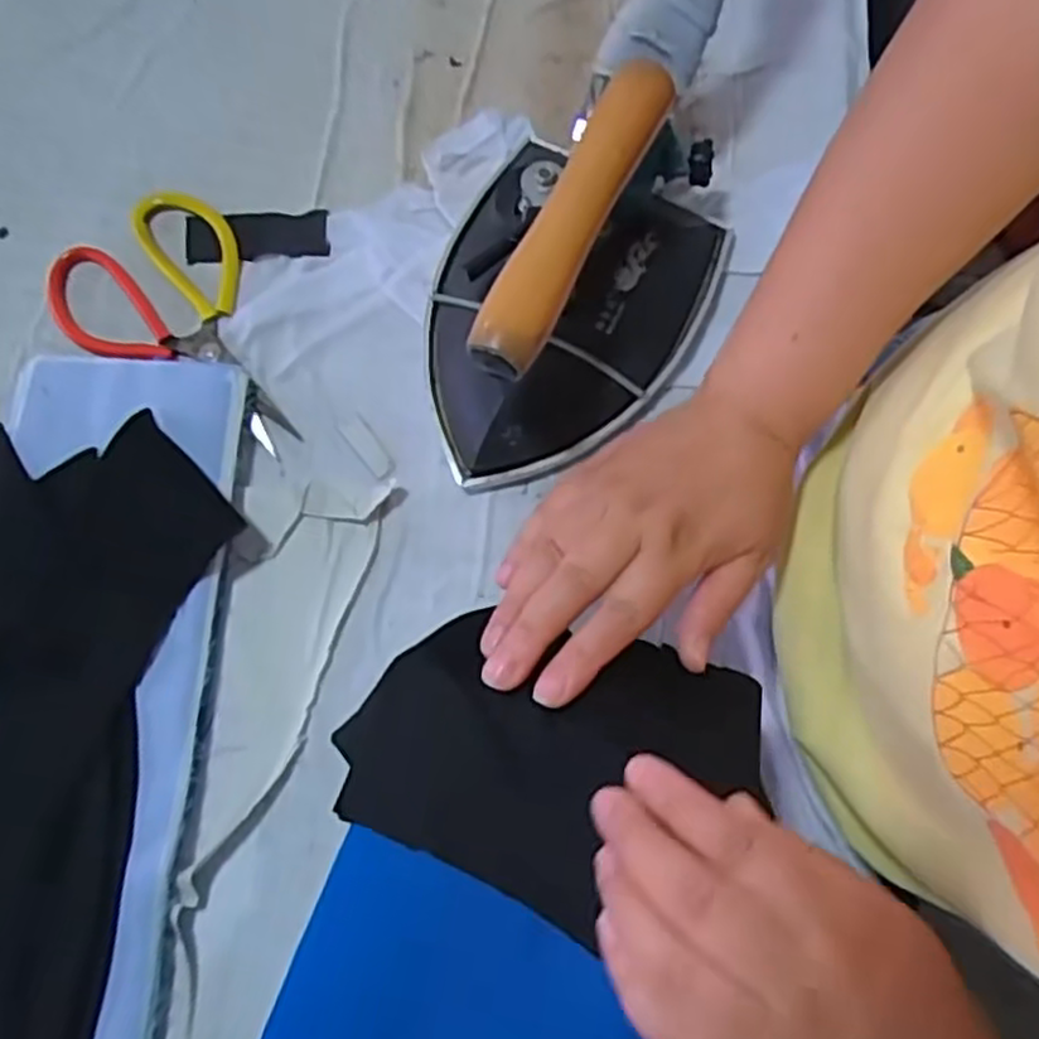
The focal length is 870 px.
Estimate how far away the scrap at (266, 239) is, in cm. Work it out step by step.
Opposite edges: (185, 240), (327, 232)
Real size across the line of sight ≈ 8.3 cm
Size in the image = sqrt((327 - 185)^2 + (240 - 232)^2) = 142 px
Distance = focal length * real size / size in the image = 870 * 8.3 / 142 = 50.9 cm
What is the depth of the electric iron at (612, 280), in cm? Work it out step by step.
Opposite edges: (658, 66), (466, 489)
Real size across the line of sight ≈ 23.6 cm
Size in the image = sqrt((658 - 466)^2 + (489 - 66)^2) = 465 px
Distance = focal length * real size / size in the image = 870 * 23.6 / 465 = 44.2 cm
